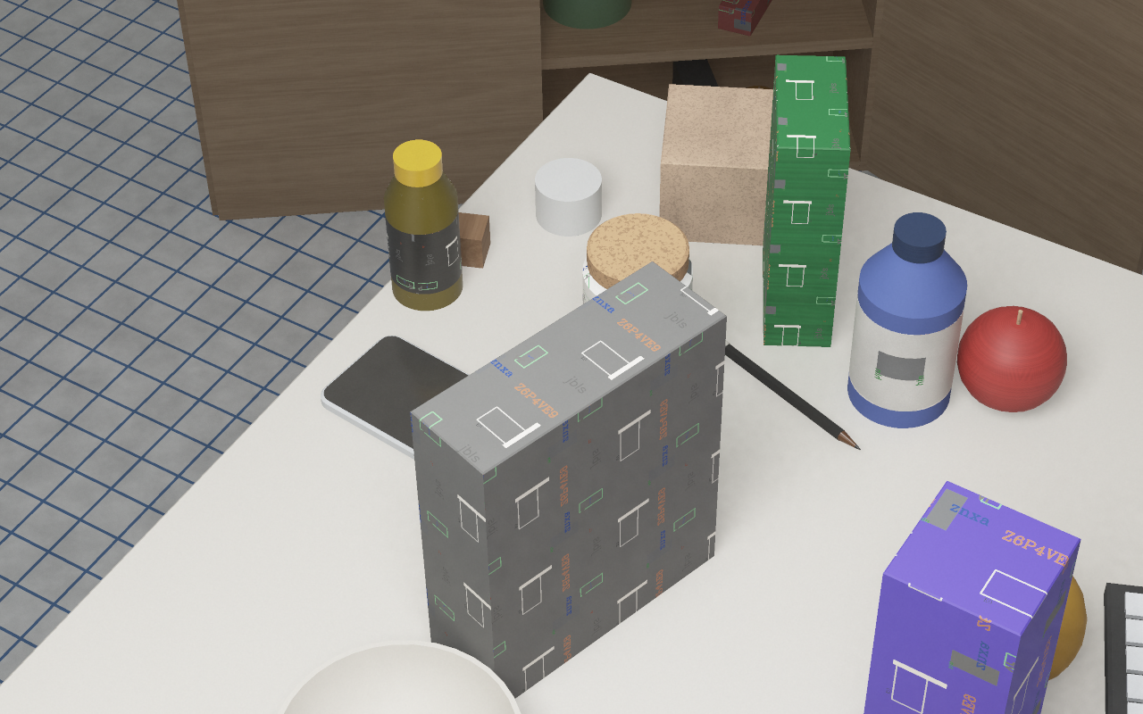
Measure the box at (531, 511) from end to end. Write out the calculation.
True size ≈ 18.7 cm
Edge pixels: (425, 578), (722, 393)
Size in the image = √((722 - 425)² + (578 - 393)²) = 350 px
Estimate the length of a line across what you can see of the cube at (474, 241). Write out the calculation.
True size ≈ 3.4 cm
Edge pixels: (474, 214), (474, 267)
Size in the image = 267 - 214 = 53 px
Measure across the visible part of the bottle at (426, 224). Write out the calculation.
True size ≈ 4.5 cm
Edge pixels: (386, 228), (458, 222)
Size in the image = √((458 - 386)² + (228 - 222)²) = 72 px
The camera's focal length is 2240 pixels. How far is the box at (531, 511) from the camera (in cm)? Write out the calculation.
Distance = focal length × true size / size in the image = 2240 × 18.7 / 350 = 119.7 cm
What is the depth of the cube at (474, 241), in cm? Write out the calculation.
Distance = focal length × true size / size in the image = 2240 × 3.4 / 53 = 143.7 cm
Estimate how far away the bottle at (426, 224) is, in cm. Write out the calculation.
Distance = focal length × true size / size in the image = 2240 × 4.5 / 72 = 140.0 cm
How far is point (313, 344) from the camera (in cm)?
274.0
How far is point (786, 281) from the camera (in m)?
1.375
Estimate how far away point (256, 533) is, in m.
1.311
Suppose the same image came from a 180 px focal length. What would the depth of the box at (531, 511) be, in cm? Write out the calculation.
Distance = focal length × true size / size in the image = 180 × 18.7 / 350 = 9.6 cm
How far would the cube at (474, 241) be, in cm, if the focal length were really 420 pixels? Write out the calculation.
Distance = focal length × true size / size in the image = 420 × 3.4 / 53 = 26.9 cm
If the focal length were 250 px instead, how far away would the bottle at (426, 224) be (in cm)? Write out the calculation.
Distance = focal length × true size / size in the image = 250 × 4.5 / 72 = 15.6 cm
